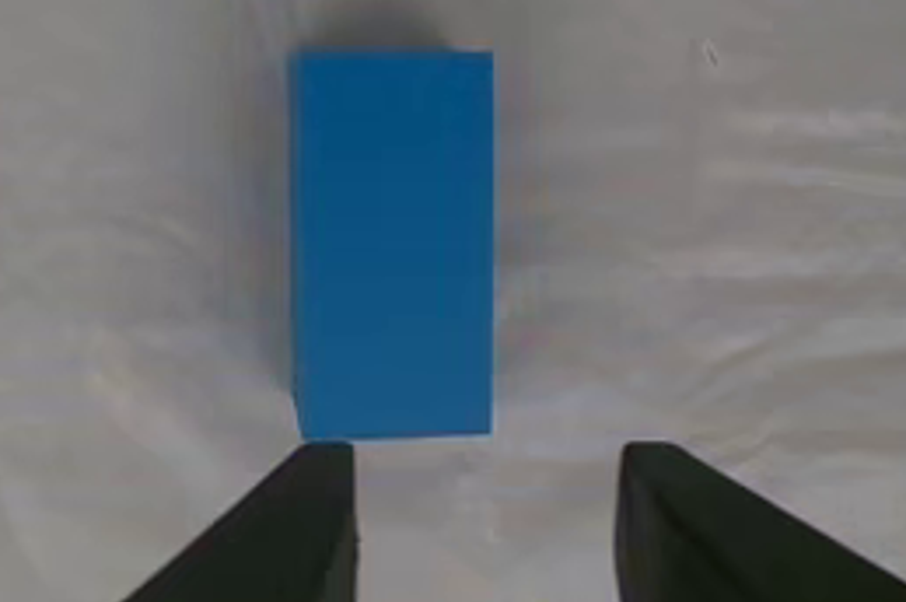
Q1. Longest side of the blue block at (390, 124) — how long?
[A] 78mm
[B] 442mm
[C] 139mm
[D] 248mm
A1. A

